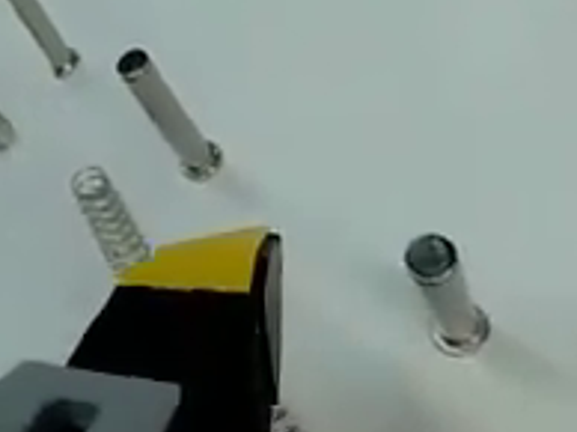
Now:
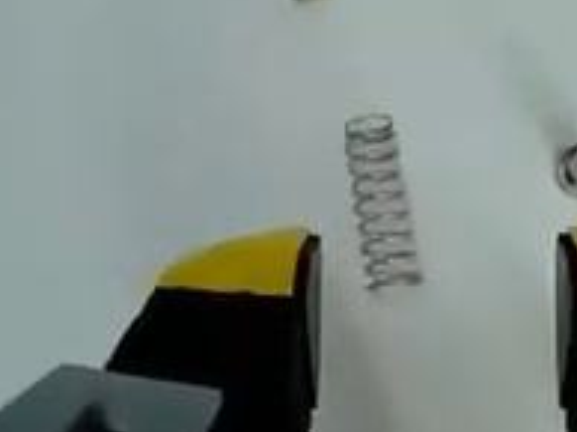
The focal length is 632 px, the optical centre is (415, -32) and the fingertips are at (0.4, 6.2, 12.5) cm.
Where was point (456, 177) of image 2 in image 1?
[344, 377]
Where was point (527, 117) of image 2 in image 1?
[391, 305]
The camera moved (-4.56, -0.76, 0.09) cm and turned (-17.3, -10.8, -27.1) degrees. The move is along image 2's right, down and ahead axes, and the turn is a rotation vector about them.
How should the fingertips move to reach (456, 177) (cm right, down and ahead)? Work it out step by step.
Same point in image 1: (344, 377)
Lens distortion: too large to triangulate
Depth ≈ 18.3 cm
Right of the camera ≈ 1.2 cm
Down from the camera ≈ 6.3 cm
From the fingertips = (right, down, depth) − fingertips = (1.2, 6.3, 18.3) − (0.4, 6.2, 12.5) = (0.8, 0.1, 5.8) cm
Between the fingers? no
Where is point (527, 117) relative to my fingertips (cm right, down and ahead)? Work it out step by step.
Same point in image 1: (391, 305)
Lens distortion: too large to triangulate
Depth ≈ 19.4 cm
Right of the camera = (x − centre x) × depth / focal length = (527 − 415) × 19.4 / 632 = 3.4 cm
Down from the camera = (y − centre y) × depth / focal length = (117 − (-32)) × 19.4 / 632 = 4.6 cm
From the fingertips = (right, down, depth) − fingertips = (3.4, 4.6, 19.4) − (0.4, 6.2, 12.5) = (3.0, -1.6, 6.9) cm
Between the fingers? no
